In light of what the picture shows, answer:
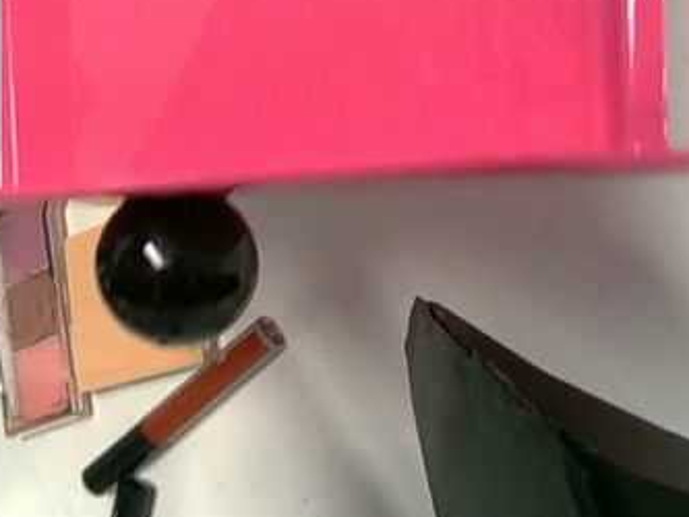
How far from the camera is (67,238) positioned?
343 mm

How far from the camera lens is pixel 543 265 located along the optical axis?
249mm

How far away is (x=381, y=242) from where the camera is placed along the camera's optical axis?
0.276 metres

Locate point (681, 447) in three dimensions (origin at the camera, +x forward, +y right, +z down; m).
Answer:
(0.089, 0.034, 0.019)

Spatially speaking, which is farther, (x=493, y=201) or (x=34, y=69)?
(x=493, y=201)

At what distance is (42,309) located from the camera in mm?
348

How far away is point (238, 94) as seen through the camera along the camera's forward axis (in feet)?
0.543

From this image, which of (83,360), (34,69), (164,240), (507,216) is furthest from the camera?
(83,360)

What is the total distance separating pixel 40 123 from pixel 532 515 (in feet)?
0.501

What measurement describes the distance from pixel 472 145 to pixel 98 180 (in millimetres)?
90

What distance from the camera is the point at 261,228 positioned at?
0.301 meters

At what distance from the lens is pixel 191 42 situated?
0.171m

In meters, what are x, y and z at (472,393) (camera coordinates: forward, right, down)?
(0.116, 0.017, 0.019)

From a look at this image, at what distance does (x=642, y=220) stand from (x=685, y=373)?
4.3cm

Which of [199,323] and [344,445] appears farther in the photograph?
[344,445]

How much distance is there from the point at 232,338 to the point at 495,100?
183 mm

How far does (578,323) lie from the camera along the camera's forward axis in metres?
0.243

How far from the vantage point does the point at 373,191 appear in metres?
0.280

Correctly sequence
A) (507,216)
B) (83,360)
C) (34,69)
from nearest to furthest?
(34,69)
(507,216)
(83,360)

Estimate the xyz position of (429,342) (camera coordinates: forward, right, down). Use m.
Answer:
(0.140, 0.014, 0.014)

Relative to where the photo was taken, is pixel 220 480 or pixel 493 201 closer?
pixel 493 201
